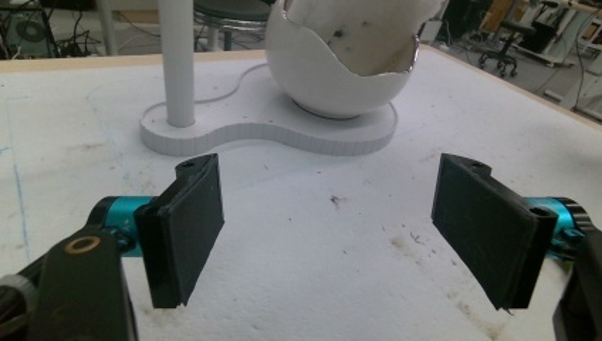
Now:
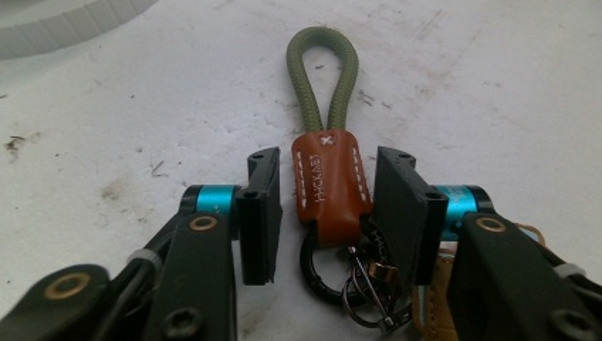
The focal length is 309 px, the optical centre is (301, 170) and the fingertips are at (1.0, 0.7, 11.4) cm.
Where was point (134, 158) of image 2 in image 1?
[402, 229]
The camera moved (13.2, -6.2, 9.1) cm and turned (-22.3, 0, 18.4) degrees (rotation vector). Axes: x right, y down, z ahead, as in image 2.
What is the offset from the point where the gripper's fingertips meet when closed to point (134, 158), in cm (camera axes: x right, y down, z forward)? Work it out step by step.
In image 1: (402, 229)
Lens distortion: small
Corrected for the turn = (402, 229) rotated by (22.3, 0, -18.4) degrees = (398, 73)
Shift in x = 398 - 134 = 264 px
Pixels from centre = 398 - 301 = 97 px
Depth = (focal length · move right - pixels from centre · move ahead) / shift = (309 · 13.2 - 97 · 9.1) / 264 = (4078.8 - 882.7) / 264 = 3196.1 / 264 = 12.1 cm
Right of the camera = (x - centre x) · depth / focal length = (134 - 301) · 12.1 / 309 = -6.5 cm
Down from the camera = (y - centre y) · depth / focal length = (158 - 170) · 12.1 / 309 = -0.5 cm
Offset = (right, down, depth) - fingertips = (-6.5, -0.5, 12.1) - (1.0, 0.7, 11.4) = (-7.5, -1.2, 0.7) cm
If I closed now, would that point be between the fingertips? no
